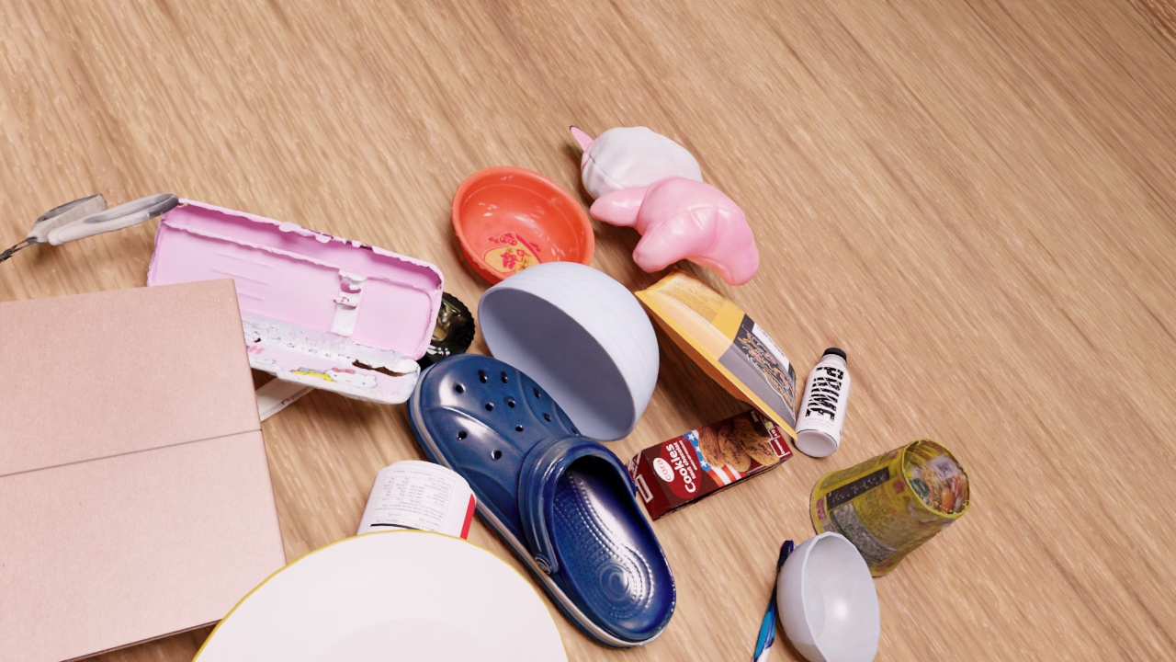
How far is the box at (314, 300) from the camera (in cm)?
56.8
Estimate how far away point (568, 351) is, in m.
0.598
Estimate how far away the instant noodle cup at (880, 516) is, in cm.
71.6
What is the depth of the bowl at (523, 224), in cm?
73.7
